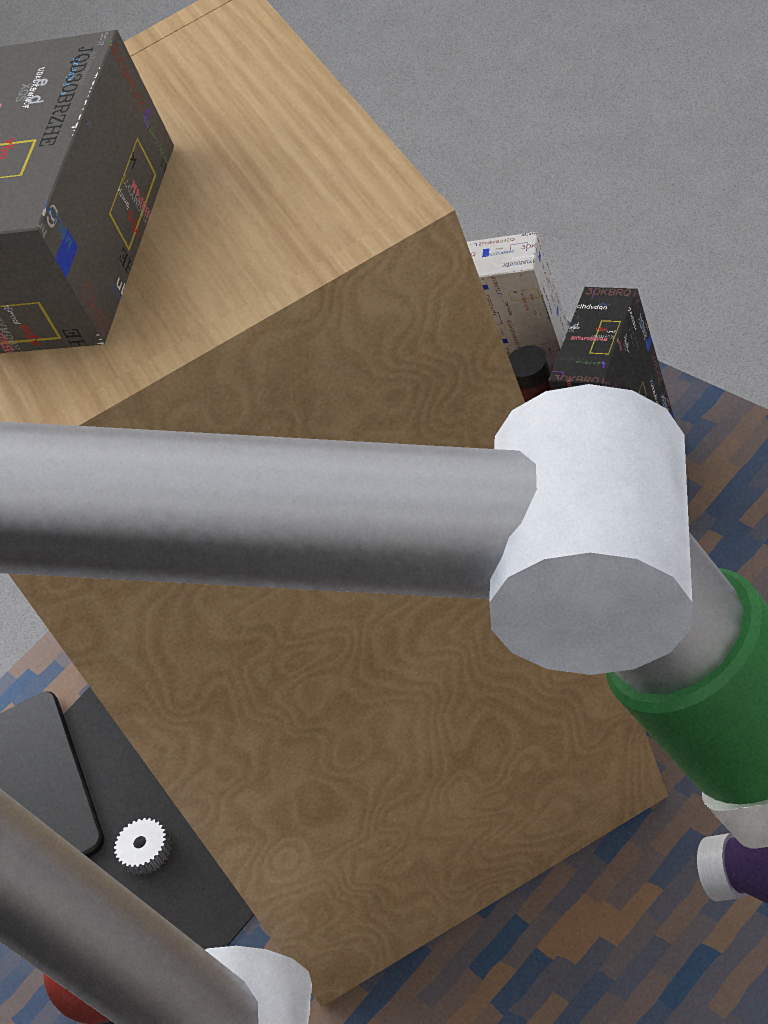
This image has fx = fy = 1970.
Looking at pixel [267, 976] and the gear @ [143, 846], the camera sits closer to pixel [267, 976].
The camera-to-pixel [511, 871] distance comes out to 1.26 metres.
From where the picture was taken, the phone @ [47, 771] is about 1.44 metres away.
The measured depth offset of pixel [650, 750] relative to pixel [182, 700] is 0.21 metres.
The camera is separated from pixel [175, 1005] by 1.01 metres.
